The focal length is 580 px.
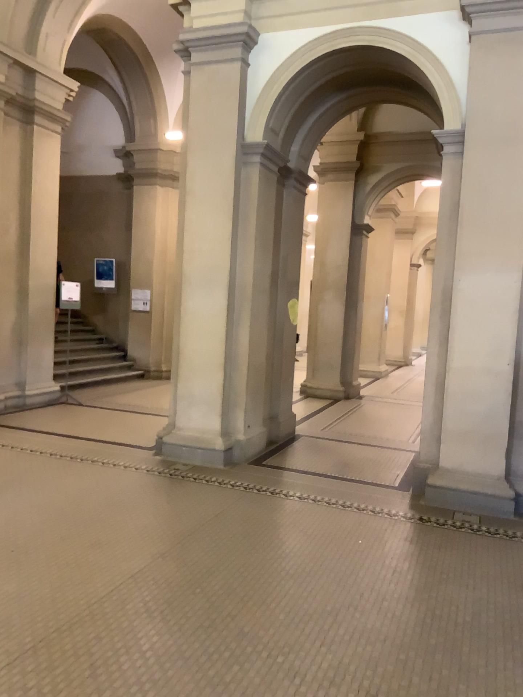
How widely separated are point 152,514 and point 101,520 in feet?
1.22

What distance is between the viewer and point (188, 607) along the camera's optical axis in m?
3.05

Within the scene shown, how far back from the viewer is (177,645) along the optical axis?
8.90 ft

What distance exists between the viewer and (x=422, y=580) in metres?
3.52

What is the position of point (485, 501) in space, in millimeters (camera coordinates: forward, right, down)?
(4641, 1783, 1273)

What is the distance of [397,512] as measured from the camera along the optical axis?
4605 mm

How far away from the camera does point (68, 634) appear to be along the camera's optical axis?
2746 mm

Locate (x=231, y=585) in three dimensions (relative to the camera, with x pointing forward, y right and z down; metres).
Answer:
(3.31, -0.16, 1.39)

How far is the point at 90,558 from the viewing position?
11.6ft

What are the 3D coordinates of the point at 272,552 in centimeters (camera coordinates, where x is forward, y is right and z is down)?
(377, 8, 137)

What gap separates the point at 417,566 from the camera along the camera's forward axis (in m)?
3.70

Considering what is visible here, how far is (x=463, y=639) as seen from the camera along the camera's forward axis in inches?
115

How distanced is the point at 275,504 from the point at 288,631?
5.76 ft

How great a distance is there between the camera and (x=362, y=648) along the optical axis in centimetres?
279
